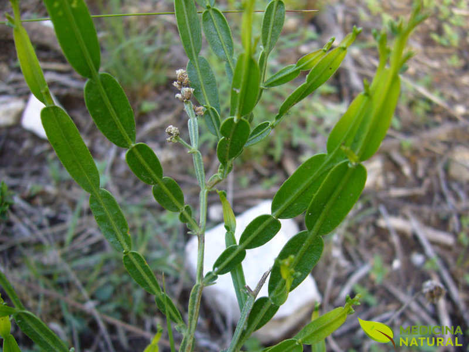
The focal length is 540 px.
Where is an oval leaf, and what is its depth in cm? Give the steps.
Position in the image: (70, 148)
Edges: (47, 107), (95, 190)
Apparent size = √((95 - 47)² + (190 - 107)²) = 96 px
Real size ≈ 3.3 cm
Distance = focal length × real size / apparent size = 540 × 3.3 / 96 = 18.6 cm
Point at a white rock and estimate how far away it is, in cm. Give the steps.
Position in the image: (254, 274)
Edges: (210, 230), (298, 320)
Apparent size = √((298 - 210)² + (320 - 230)²) = 126 px
Real size ≈ 10.4 cm
Distance = focal length × real size / apparent size = 540 × 10.4 / 126 = 44.6 cm
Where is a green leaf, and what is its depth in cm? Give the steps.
Position in the image: (319, 73)
Edges: (275, 119), (360, 30)
Apparent size = √((360 - 275)² + (119 - 30)²) = 123 px
Real size ≈ 4.5 cm
Distance = focal length × real size / apparent size = 540 × 4.5 / 123 = 19.8 cm
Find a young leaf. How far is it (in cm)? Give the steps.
Position in the image: (30, 63)
Edges: (12, 3), (45, 104)
Apparent size = √((45 - 12)² + (104 - 3)²) = 106 px
Real size ≈ 3.4 cm
Distance = focal length × real size / apparent size = 540 × 3.4 / 106 = 17.3 cm
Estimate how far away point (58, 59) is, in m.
0.598
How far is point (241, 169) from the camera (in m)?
0.570
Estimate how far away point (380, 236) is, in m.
0.544
